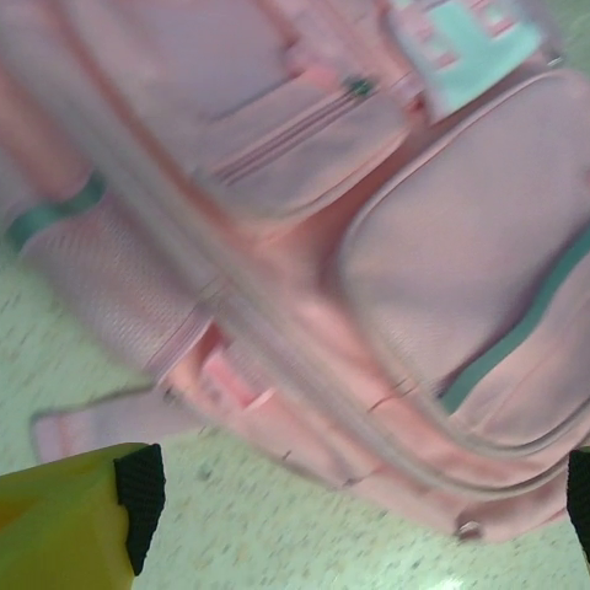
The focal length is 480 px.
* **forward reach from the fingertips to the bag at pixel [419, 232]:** 5.8 in
